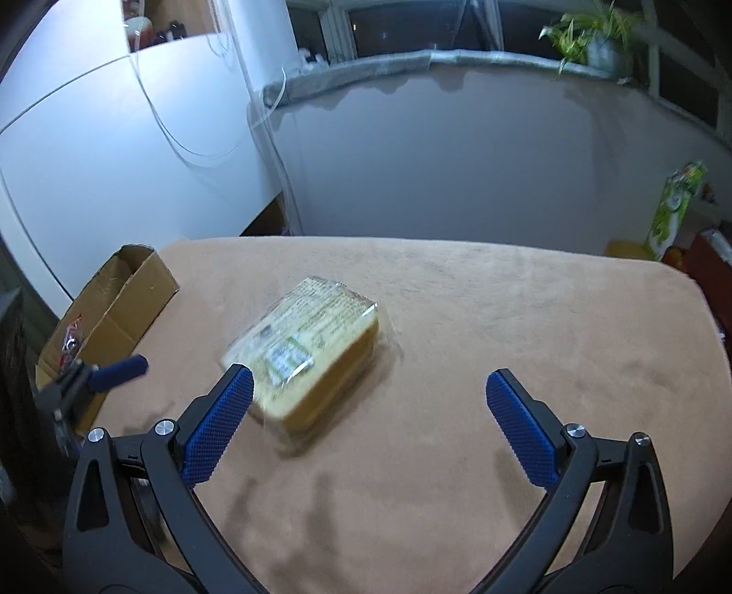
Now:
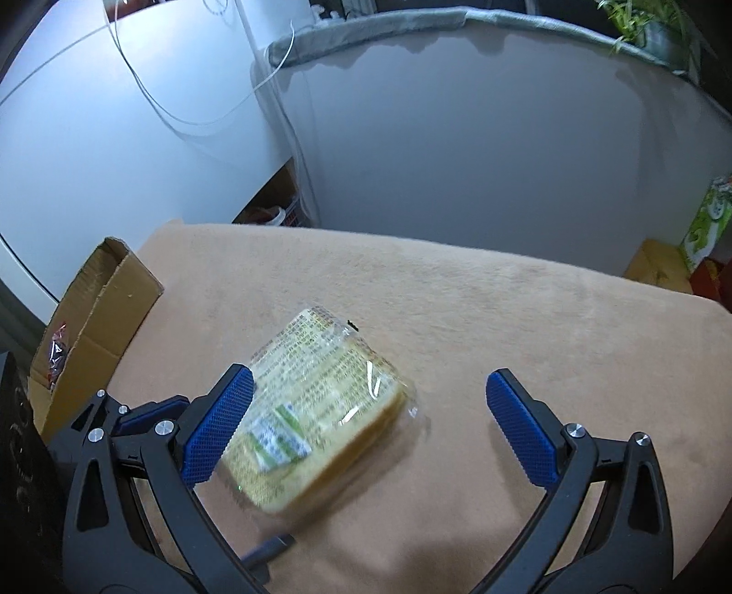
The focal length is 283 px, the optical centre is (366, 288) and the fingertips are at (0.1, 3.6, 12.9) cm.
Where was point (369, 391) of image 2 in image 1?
[356, 315]
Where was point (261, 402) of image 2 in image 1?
[275, 336]
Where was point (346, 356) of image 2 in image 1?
[338, 296]
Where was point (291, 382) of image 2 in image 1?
[298, 319]
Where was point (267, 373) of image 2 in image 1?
[279, 318]
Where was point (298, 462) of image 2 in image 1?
[303, 372]
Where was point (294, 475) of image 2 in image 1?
[299, 383]
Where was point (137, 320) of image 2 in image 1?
[154, 311]
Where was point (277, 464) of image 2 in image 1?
[286, 377]
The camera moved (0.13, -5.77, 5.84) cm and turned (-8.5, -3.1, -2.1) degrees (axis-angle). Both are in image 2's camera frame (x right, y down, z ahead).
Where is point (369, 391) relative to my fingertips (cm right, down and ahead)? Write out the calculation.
Match in image 1: (356, 315)
Lens distortion: small
Corrected for the turn = (356, 315) rotated by (8.5, 3.1, 2.1) degrees = (371, 273)
Parallax in y = 273 − 391 = -118 px
Pixels from centre = 273 − 288 = -15 px
Depth = (focal length × move down − pixels from centre × move ahead) / parallax = (283 × (-5.77) − (-15) × 5.84) / (-118) = (-1632.91 − (-87.6)) / (-118) = -1545.31 / (-118) = 13.1 cm
Right of the camera ≈ 0.2 cm
Down from the camera ≈ 5.0 cm
From the fingertips = (right, down, depth) − fingertips = (0.2, 5.0, 13.1) − (0.1, 3.6, 12.9) = (0.1, 1.4, 0.2) cm
Would the fingertips close on that exact spot? maybe
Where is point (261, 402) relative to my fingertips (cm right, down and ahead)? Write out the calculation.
Match in image 1: (275, 336)
Lens distortion: too large to triangulate
Depth ≈ 13.3 cm
Right of the camera ≈ -5.5 cm
Down from the camera ≈ 6.0 cm
From the fingertips = (right, down, depth) − fingertips = (-5.5, 6.0, 13.3) − (0.1, 3.6, 12.9) = (-5.6, 2.4, 0.4) cm
Would the fingertips close on that exact spot? no
